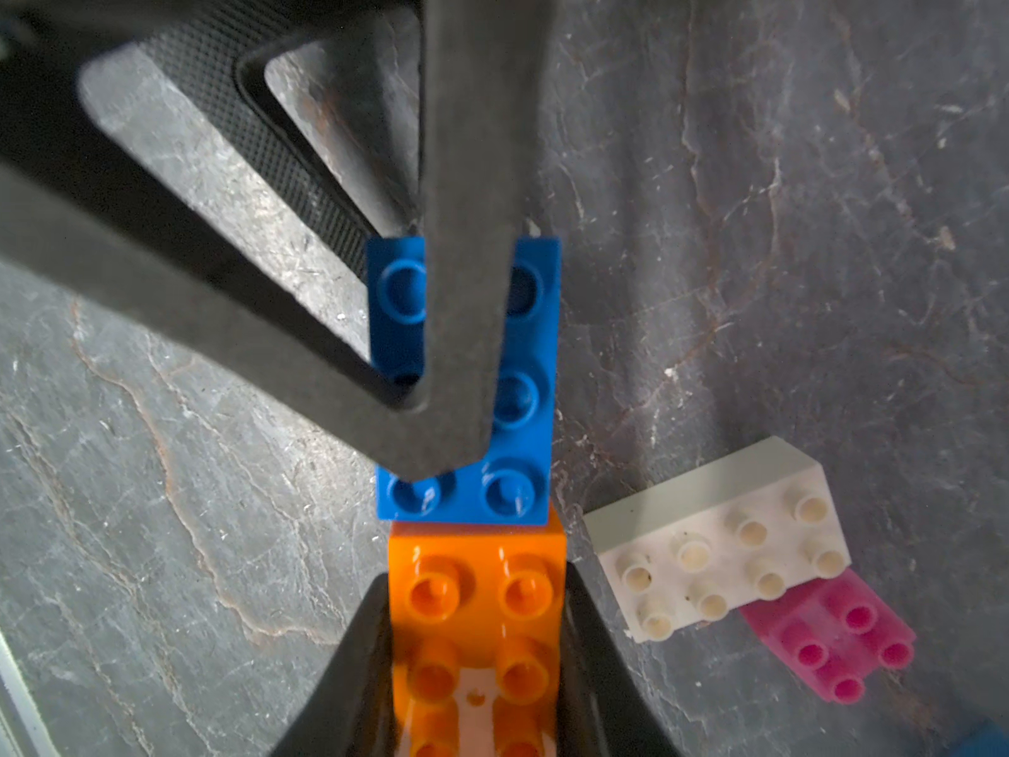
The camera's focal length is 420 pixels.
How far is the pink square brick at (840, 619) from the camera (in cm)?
11.5
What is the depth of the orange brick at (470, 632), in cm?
8.1
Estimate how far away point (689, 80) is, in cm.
11.2
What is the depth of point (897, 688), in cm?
14.9
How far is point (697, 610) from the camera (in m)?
0.12
